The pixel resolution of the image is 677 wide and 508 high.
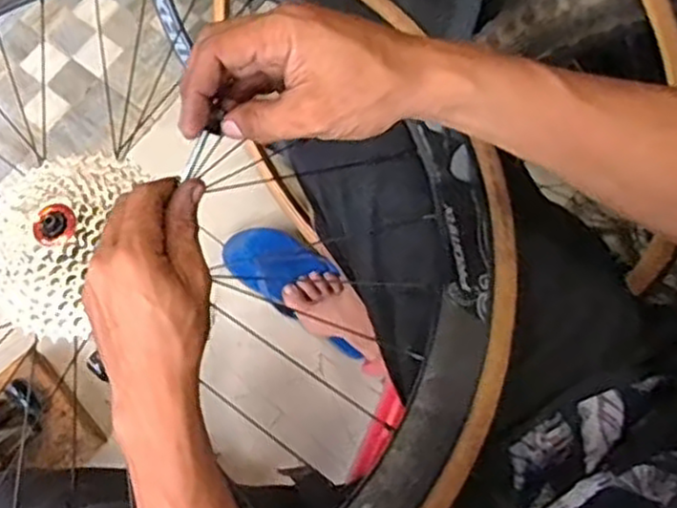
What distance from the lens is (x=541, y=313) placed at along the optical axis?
55.2 cm

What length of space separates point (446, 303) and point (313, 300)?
57.8cm

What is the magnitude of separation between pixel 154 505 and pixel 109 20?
1031 millimetres

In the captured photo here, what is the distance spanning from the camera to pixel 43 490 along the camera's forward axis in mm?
523

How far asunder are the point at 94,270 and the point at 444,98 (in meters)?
0.222

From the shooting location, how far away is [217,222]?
1.142m

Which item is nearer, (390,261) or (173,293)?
(173,293)

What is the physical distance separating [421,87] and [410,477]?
10.05 inches

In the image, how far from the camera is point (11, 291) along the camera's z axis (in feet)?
1.756

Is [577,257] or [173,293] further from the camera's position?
[577,257]

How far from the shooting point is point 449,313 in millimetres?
545

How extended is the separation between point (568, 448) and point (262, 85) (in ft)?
1.039

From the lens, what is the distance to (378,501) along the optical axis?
0.502 m

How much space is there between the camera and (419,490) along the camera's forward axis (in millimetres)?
502

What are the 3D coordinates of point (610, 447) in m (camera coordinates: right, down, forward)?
(0.174, 0.128, 0.537)

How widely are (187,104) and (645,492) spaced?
1.059ft

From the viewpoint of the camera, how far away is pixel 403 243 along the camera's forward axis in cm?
58.9

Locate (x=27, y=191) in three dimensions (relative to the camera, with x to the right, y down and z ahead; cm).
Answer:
(-25.5, -5.1, 56.4)

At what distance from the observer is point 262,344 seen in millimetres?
1104

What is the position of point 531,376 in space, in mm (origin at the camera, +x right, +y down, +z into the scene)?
(127, 84, 545)
